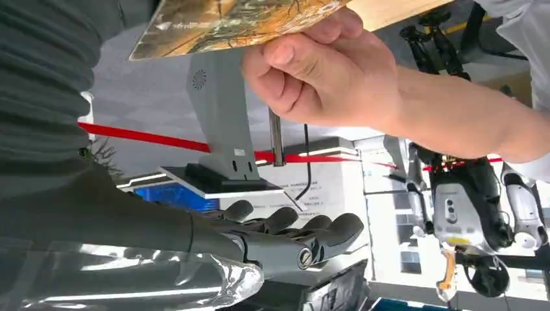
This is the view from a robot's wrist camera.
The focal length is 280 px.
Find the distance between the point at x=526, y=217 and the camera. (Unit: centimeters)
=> 133 centimeters
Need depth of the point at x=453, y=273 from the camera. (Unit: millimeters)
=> 1590 millimeters
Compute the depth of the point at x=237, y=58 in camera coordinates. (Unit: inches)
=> 54 inches
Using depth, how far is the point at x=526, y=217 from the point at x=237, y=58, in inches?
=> 62 inches
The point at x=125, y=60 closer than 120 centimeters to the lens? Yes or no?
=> no
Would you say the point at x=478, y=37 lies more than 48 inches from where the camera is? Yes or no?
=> no
